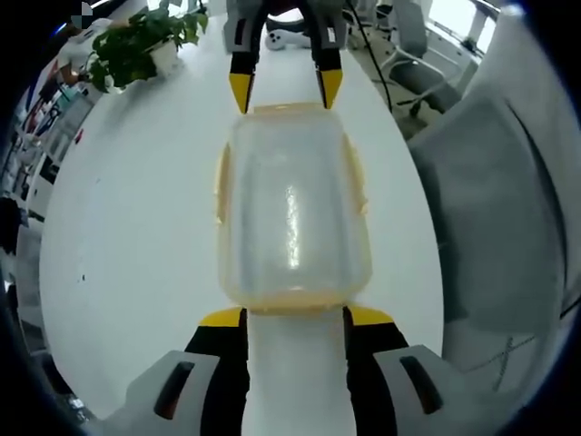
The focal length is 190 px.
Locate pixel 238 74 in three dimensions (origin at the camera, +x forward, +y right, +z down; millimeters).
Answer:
(132, -51, -129)

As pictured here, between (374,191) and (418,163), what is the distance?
10.9 centimetres

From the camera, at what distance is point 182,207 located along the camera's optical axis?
216mm

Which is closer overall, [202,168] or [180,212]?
[180,212]

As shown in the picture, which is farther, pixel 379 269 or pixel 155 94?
pixel 155 94

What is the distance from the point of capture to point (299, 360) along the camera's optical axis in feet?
0.528

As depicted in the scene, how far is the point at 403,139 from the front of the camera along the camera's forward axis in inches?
9.88

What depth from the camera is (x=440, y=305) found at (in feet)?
0.565

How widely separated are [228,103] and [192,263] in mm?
267

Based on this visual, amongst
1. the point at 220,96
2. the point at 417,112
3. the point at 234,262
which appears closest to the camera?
the point at 234,262

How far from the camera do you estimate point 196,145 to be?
24.8cm

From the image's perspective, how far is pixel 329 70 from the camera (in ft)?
0.446

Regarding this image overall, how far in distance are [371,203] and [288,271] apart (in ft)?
0.413

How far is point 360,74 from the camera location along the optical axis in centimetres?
31.3

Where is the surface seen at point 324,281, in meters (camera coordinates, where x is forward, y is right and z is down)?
(0.168, 0.026, 0.057)

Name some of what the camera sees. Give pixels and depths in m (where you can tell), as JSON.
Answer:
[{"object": "white table", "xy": [136, 227], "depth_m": 0.208}, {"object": "green plant", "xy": [141, 41]}, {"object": "clear container", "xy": [292, 213]}]

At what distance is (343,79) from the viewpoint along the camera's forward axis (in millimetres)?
303

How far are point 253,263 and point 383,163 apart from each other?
0.205 m
